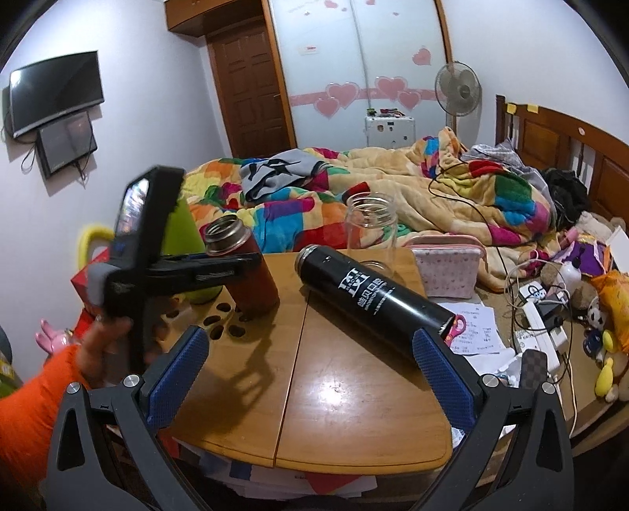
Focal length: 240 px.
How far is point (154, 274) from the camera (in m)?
0.146
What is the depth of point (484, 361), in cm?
33.7
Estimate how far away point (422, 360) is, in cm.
10.3
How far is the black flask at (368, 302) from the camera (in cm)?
25.8
